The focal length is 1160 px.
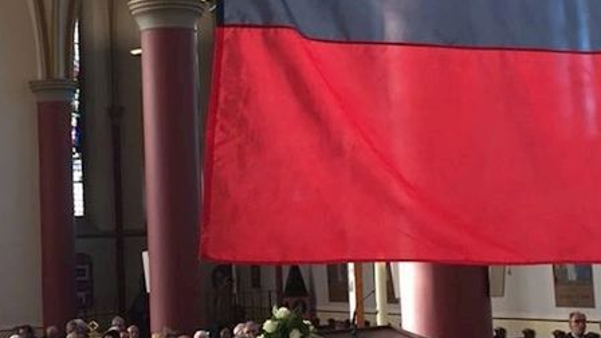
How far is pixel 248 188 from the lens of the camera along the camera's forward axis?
3.28m

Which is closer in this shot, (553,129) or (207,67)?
(553,129)

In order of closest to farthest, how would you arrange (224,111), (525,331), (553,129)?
(224,111)
(553,129)
(525,331)

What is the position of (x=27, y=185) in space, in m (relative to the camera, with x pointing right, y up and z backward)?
(-4.86, -0.30, -20.73)

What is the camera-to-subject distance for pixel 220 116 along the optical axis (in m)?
3.28

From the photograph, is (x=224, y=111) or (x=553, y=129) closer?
(x=224, y=111)

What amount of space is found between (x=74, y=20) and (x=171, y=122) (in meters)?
7.62

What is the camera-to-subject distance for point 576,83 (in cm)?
397

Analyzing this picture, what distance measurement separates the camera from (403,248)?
139 inches

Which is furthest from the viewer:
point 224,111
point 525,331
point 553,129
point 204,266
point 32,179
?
point 204,266

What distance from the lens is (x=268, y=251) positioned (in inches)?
128

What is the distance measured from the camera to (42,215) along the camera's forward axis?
2055 cm

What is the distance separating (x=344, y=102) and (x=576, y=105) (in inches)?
35.4

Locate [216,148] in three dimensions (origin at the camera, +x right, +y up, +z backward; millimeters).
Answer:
(-234, 58, -3244)

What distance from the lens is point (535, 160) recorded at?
12.6ft

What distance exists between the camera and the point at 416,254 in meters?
3.56

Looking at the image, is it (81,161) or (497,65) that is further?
(81,161)

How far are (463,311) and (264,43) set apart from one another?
6.75 meters

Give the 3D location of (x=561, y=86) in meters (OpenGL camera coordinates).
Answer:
(0.89, 0.28, -3.94)

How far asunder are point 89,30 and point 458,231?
23447mm

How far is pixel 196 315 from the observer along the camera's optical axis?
47.2ft

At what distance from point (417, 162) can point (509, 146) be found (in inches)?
14.6

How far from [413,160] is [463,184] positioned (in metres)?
0.19
